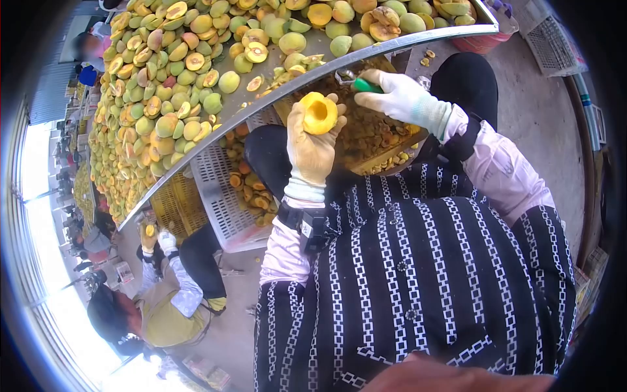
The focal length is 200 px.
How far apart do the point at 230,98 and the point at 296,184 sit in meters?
0.357

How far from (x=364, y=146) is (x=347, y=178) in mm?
306

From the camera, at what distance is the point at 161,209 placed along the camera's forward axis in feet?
3.434

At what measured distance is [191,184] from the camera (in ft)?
3.226

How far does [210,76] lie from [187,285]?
2.578 feet

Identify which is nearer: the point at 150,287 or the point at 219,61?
the point at 219,61

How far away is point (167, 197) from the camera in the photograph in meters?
1.103

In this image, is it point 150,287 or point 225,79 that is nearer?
point 225,79

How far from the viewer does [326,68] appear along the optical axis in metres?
0.319

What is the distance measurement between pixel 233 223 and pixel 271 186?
494mm

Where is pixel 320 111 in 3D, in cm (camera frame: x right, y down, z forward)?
(1.5, -13.2, 29.2)

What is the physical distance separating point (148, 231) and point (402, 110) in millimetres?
1187

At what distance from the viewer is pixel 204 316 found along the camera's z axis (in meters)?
0.725

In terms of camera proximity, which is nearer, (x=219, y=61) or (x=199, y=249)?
(x=219, y=61)

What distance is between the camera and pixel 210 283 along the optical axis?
2.399ft

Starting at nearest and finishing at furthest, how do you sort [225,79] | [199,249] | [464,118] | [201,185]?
1. [464,118]
2. [225,79]
3. [199,249]
4. [201,185]

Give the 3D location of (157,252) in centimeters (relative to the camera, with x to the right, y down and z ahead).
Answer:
(-85.0, 30.9, 83.5)

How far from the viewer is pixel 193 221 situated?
93.7 cm

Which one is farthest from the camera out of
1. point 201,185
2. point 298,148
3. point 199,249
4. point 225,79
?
point 201,185

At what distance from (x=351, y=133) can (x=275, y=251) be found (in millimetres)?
538

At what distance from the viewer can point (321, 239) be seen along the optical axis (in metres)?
0.280

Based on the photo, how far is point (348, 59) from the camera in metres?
0.300

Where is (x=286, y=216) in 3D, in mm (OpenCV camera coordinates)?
(-38, 30, 305)
